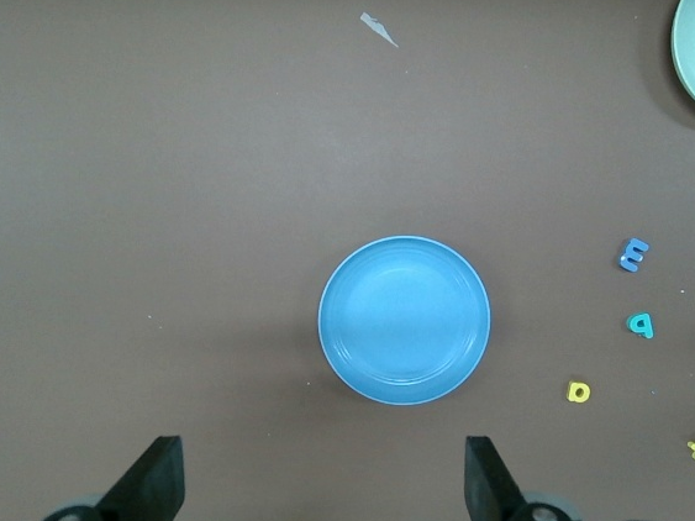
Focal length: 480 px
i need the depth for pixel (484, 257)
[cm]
Roughly 56.4 centimetres.
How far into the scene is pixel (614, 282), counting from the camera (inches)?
The depth is 22.2 inches.
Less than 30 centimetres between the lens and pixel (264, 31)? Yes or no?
No.
